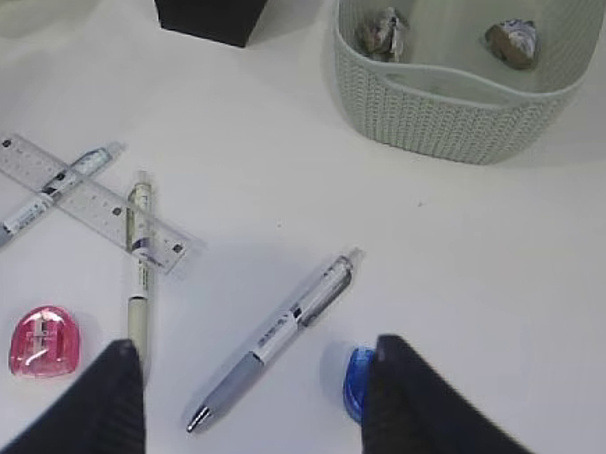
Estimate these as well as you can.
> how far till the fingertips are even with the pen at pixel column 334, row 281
I'd say 26.1 centimeters.
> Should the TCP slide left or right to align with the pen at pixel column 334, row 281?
From what I can see, right.
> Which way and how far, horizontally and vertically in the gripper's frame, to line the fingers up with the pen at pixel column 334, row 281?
You'd move 5.7 centimeters to the right and 13.7 centimeters down.
